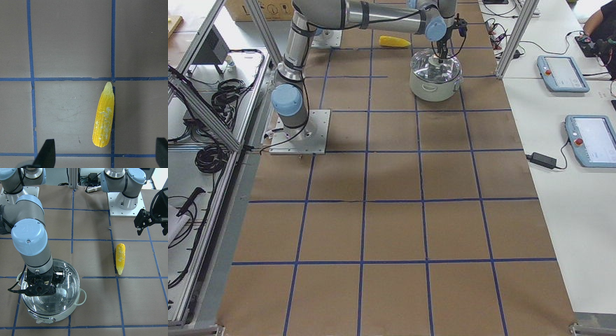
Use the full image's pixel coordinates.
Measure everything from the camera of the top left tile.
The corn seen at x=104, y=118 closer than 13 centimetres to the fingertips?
No.

